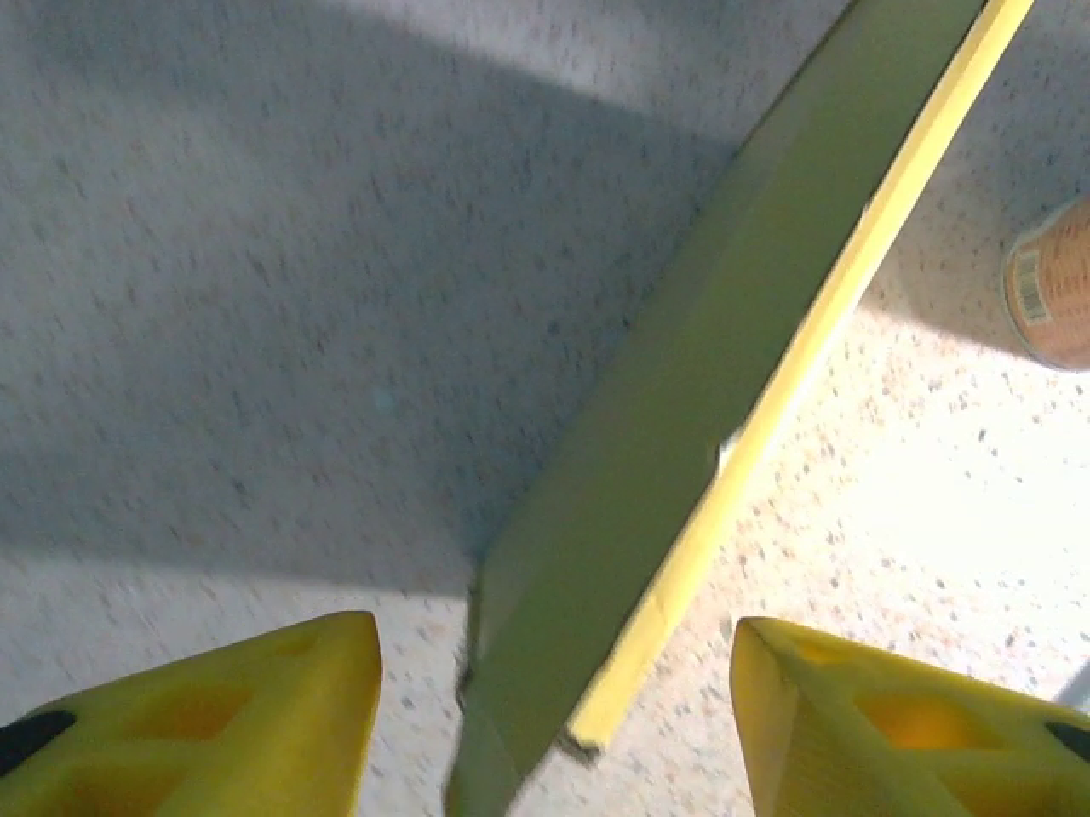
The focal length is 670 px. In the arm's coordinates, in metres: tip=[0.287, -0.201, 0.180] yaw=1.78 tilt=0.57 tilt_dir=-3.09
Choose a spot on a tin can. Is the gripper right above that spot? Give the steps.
Tin can: at (1056, 307)
Going straight down, the gripper lands at: (517, 540)
Error right in the image ≈ 0.209 m
Error up in the image ≈ 0.088 m
Image right, in the arm's axes = (cos(yaw), sin(yaw)) = (cos(1.78), sin(1.78)) = (-0.208, 0.978)
Image up, in the arm's axes = (-sin(yaw), cos(yaw)) = (-0.978, -0.208)
Move = error right × image right + error up × image up = 0.209 × (-0.208, 0.978) + 0.088 × (-0.978, -0.208) = (-0.130, 0.186) m
Target = tip + move = (0.287, -0.201) + (-0.130, 0.186) = (0.157, -0.015) m
Length of the move = √((-0.130)² + 0.186²) = 0.227 m
Lined up (within 0.02 m)? 0.227 ≥ 0.02, so no
